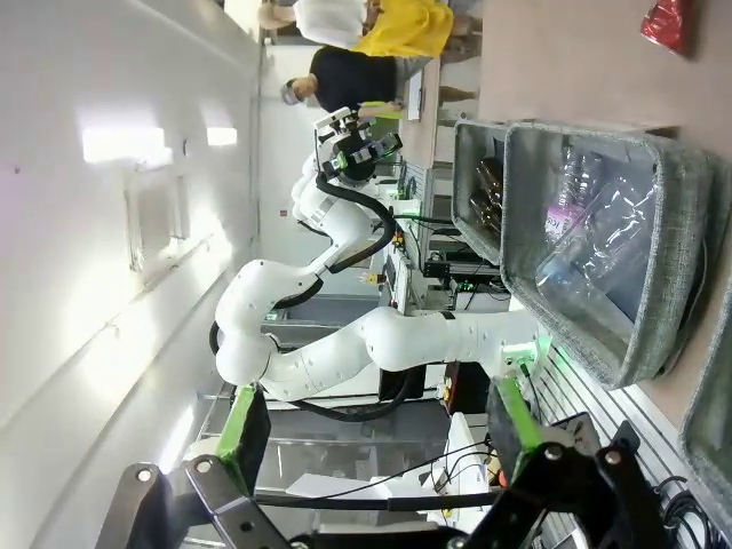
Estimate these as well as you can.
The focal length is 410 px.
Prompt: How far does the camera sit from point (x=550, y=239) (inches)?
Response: about 21 inches

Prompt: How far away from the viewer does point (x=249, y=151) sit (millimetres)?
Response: about 4844 millimetres

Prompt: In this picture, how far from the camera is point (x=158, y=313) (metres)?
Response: about 2.68 metres

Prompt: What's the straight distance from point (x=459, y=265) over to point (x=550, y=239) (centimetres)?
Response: about 173 centimetres

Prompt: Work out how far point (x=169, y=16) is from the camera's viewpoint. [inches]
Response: about 99 inches

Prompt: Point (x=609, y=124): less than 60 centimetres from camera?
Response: yes

